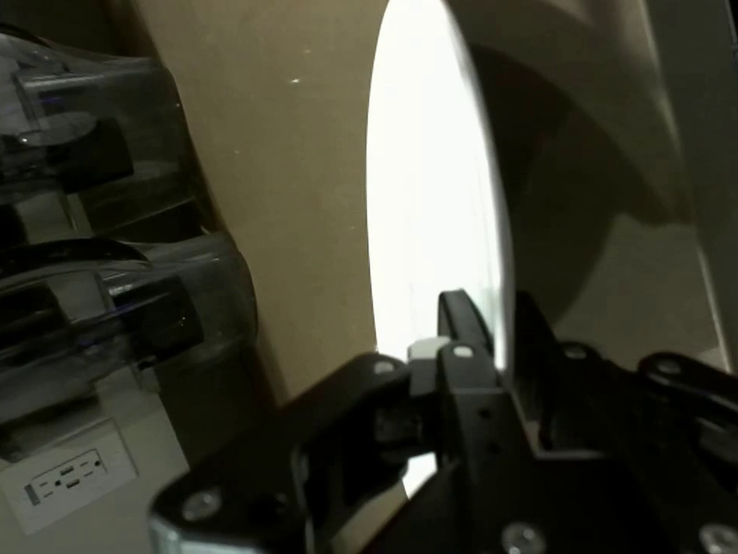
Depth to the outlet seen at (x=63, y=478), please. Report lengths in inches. 25.0 inches
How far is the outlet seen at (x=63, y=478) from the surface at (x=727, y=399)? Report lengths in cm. 69.5 centimeters
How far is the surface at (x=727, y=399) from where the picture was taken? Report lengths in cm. 10.8 centimeters
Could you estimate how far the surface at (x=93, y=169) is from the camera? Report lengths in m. 0.541 meters
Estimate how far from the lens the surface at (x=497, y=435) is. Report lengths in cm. 9.2 centimeters
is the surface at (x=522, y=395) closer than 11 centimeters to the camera nope
